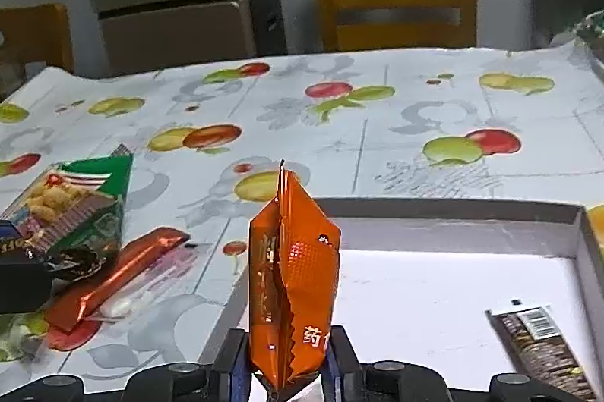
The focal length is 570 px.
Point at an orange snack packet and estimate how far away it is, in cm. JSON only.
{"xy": [292, 284], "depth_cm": 11.7}
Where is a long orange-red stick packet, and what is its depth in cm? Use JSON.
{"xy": [117, 278], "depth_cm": 37.1}
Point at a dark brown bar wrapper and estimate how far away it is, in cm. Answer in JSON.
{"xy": [541, 350], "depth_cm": 25.0}
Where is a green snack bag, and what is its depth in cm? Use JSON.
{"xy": [78, 202], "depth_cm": 32.9}
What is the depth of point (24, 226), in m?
0.34
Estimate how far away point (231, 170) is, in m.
0.51
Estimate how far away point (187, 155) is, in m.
0.55
